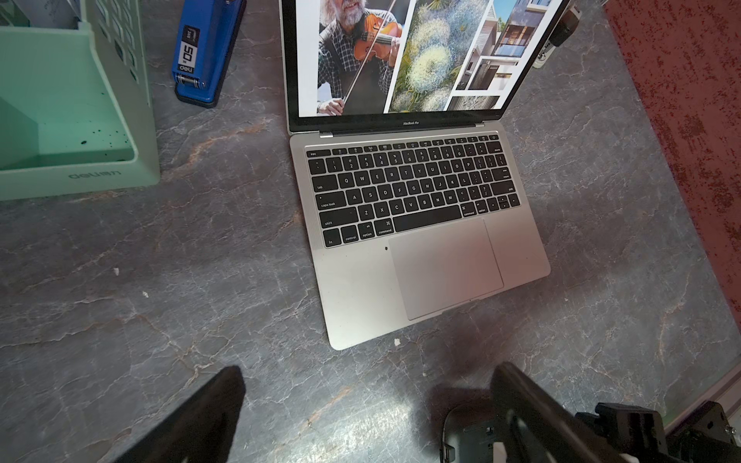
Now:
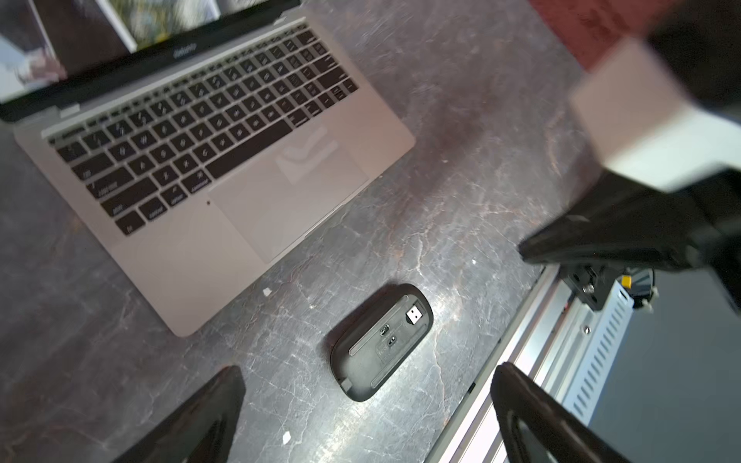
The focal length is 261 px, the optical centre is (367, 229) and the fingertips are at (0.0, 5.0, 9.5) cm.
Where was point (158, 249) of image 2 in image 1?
[342, 269]
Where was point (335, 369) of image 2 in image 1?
[444, 437]
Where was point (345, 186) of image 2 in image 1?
[484, 283]
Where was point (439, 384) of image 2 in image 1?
out of view
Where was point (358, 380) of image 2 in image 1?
out of view
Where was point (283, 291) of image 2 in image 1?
[408, 349]
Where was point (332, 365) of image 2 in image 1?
[430, 434]
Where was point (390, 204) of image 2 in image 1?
[510, 316]
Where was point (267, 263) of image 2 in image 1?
[409, 320]
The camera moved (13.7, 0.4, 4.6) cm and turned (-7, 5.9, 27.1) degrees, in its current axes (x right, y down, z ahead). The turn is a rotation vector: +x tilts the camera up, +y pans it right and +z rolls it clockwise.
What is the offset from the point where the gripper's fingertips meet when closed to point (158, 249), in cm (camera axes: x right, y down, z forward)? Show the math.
Match in image 1: (342, 269)
Lens distortion: small
With the camera's turn undone = (342, 269) rotated by (7, -5.9, -27.1) degrees = (330, 251)
Parallax in x = 330 - 158 = 172 px
Pixels from centre = 330 - 367 = -37 px
Depth = (focal length · move right - pixels from centre · move ahead) / parallax = (261 · 13.7 - (-37) · 4.6) / 172 = (3575.7 - (-170.2)) / 172 = 3745.9 / 172 = 21.8 cm
Right of the camera ≈ -17.6 cm
Down from the camera ≈ 1.6 cm
From the fingertips = (right, down, depth) - fingertips = (-17.6, 1.6, 21.8) - (0.0, 5.0, 9.5) = (-17.6, -3.4, 12.3) cm
Between the fingers? no
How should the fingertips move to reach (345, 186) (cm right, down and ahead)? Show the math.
Match in image 1: (484, 283)
Lens distortion: small
With the camera's turn undone = (484, 283) rotated by (7, -5.9, -27.1) degrees = (457, 200)
Parallax in x = 457 - 345 = 112 px
Pixels from centre = 457 - 367 = 90 px
Depth = (focal length · move right - pixels from centre · move ahead) / parallax = (261 · 13.7 - 90 · 4.6) / 112 = (3575.7 - 414) / 112 = 3161.7 / 112 = 28.2 cm
Right of the camera ≈ -2.4 cm
Down from the camera ≈ -4.4 cm
From the fingertips = (right, down, depth) - fingertips = (-2.4, -4.4, 28.2) - (0.0, 5.0, 9.5) = (-2.4, -9.4, 18.7) cm
Between the fingers? no
